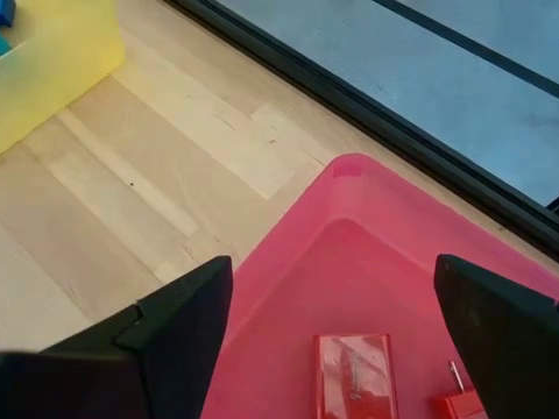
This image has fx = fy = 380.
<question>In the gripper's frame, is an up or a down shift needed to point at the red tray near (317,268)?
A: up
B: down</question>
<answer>B: down</answer>
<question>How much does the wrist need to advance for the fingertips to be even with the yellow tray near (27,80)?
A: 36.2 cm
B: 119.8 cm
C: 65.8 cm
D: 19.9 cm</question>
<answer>D: 19.9 cm</answer>
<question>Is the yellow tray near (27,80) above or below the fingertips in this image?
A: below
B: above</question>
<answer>B: above</answer>
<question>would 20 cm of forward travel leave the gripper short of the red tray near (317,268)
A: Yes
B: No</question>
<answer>B: No</answer>
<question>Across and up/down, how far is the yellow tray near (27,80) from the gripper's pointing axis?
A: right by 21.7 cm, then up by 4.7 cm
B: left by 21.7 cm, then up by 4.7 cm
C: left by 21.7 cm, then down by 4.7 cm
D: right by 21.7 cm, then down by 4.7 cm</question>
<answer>B: left by 21.7 cm, then up by 4.7 cm</answer>
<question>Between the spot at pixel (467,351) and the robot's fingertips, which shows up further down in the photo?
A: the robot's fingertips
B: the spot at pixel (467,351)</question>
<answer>B: the spot at pixel (467,351)</answer>
